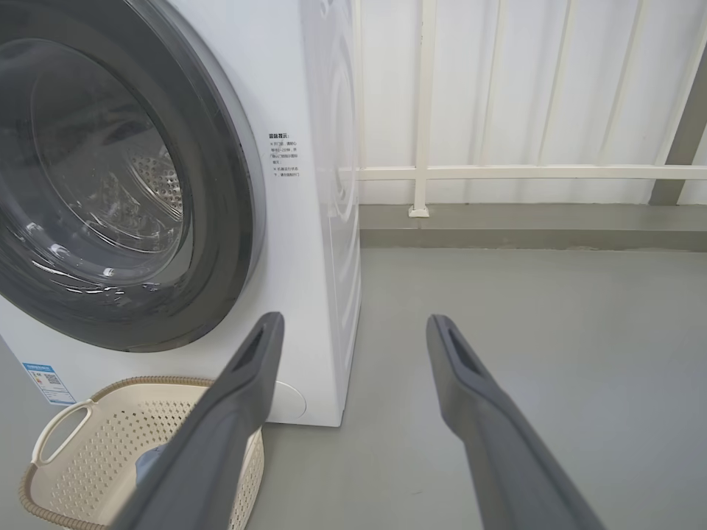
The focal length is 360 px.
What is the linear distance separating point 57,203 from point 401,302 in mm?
715

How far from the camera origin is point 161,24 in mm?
290

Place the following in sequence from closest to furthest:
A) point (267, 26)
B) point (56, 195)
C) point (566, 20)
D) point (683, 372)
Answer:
point (267, 26)
point (56, 195)
point (683, 372)
point (566, 20)

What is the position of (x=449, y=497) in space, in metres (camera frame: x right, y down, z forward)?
(0.134, 0.326, 0.509)

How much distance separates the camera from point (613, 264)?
1039mm

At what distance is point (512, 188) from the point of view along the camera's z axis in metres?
1.236

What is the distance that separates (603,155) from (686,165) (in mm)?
246

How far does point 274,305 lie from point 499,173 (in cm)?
92.0

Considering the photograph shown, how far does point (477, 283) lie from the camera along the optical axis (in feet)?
3.254

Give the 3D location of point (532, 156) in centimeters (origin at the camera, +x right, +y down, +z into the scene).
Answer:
(55.2, -33.8, 113.5)

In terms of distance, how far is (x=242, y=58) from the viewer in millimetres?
334

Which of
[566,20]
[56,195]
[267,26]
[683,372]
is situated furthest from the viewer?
[566,20]

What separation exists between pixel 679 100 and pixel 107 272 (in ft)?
4.671

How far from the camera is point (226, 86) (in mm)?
334

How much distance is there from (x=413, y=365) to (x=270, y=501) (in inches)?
14.03

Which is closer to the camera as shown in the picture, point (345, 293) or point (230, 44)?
point (230, 44)

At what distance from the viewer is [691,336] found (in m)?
0.762

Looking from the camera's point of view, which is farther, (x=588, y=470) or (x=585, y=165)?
(x=585, y=165)

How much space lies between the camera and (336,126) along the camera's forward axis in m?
0.480

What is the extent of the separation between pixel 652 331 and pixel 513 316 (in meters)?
0.282

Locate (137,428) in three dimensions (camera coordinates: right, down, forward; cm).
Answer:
(-35.5, 26.9, 57.6)

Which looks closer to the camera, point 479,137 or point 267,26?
point 267,26

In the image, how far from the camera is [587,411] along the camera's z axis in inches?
24.40
